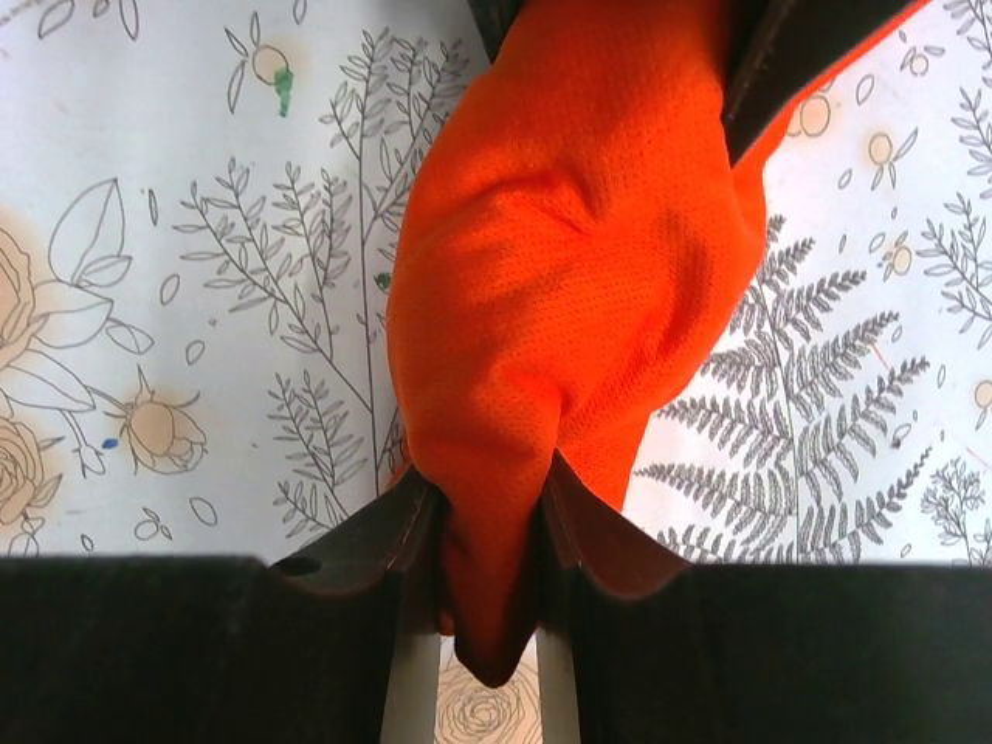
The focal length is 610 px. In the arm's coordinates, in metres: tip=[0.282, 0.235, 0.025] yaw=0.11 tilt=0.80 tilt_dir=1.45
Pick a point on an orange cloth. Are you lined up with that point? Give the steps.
Orange cloth: pixel (583, 233)
Spot straight below the gripper: (479, 445)
Error right in the image ≈ 0.008 m
Error up in the image ≈ 0.048 m
Image right, in the arm's axes = (cos(yaw), sin(yaw)) = (cos(0.11), sin(0.11)) = (0.994, 0.110)
Image up, in the arm's axes = (-sin(yaw), cos(yaw)) = (-0.110, 0.994)
Move = error right × image right + error up × image up = 0.008 × (0.994, 0.110) + 0.048 × (-0.110, 0.994) = (0.003, 0.049) m
Goal = tip + move = (0.282, 0.235) + (0.003, 0.049) = (0.285, 0.284) m
Distance to move = √(0.003² + 0.049²) = 0.049 m
Lined up (within 0.02 m)? 0.049 ≥ 0.02, so no
